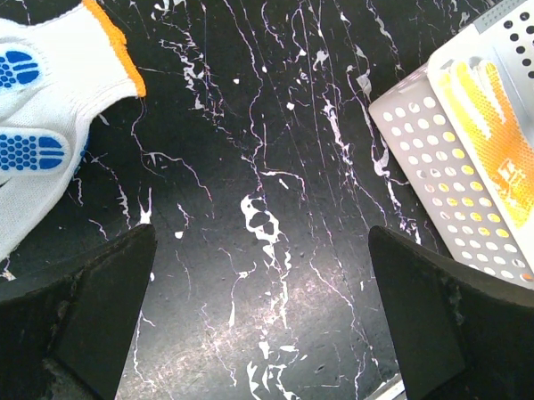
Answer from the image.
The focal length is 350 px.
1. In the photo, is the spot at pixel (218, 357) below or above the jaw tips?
below
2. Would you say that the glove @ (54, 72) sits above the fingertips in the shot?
yes
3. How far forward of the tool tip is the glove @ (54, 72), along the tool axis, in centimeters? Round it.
12 centimeters
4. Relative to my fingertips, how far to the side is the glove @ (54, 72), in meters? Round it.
left by 0.13 meters
